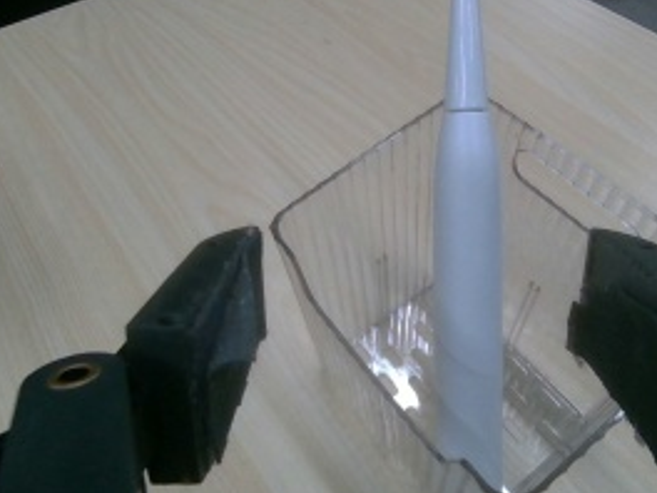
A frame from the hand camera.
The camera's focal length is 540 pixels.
[request] Work out how far the spot at pixel (x=643, y=118) is from the camera's viewpoint.
[reply] It's about 33.7 cm away.
[request] Tell me how far into the scene the spot at pixel (x=130, y=237) sits, measured from the camera.
[reply] Looks like 31.4 cm.
[request] What's the distance from my viewpoint to the spot at pixel (x=526, y=439)?
[reply] Looks like 23.0 cm.
[request] So how far away from us is the spot at pixel (x=337, y=68) in this picture?
[reply] Looks like 39.3 cm.
